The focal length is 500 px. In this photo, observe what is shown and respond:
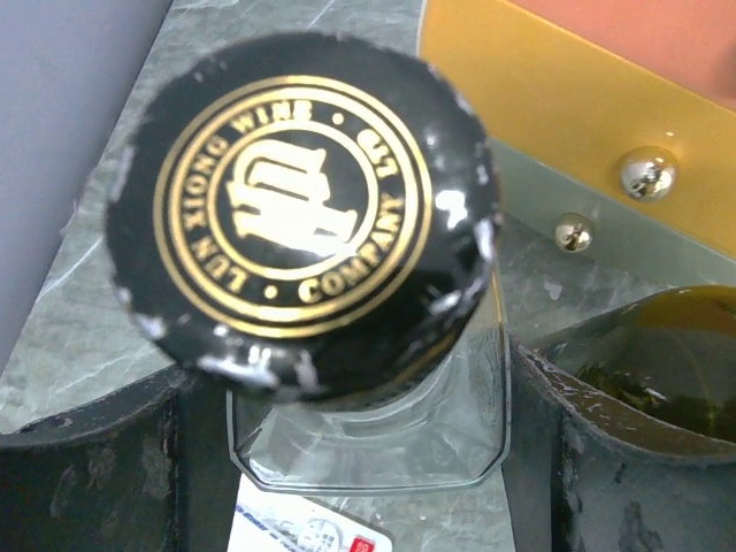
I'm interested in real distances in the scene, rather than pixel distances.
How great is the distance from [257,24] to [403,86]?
1.174ft

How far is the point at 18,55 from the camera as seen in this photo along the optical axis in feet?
0.974

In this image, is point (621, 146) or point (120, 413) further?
point (621, 146)

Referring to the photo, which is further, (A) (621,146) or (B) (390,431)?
(A) (621,146)

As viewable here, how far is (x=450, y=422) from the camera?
12.1 centimetres

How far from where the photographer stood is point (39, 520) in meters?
0.059

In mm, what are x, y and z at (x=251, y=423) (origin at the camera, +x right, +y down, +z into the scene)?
(-30, 38, 128)

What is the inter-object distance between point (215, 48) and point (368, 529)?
34.6 cm

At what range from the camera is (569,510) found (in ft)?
0.263

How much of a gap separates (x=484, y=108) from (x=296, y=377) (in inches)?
7.85

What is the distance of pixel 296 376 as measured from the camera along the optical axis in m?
0.064

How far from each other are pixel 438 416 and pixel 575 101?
145mm

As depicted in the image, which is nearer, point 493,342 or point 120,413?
point 120,413

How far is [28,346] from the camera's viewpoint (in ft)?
1.057

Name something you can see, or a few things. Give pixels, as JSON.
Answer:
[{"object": "small clear bottle", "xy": [372, 431]}]

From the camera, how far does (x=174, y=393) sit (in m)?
0.093

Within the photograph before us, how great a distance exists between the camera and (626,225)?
25.4 centimetres

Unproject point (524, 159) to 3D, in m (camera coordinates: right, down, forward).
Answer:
(0.079, -0.059, 0.246)
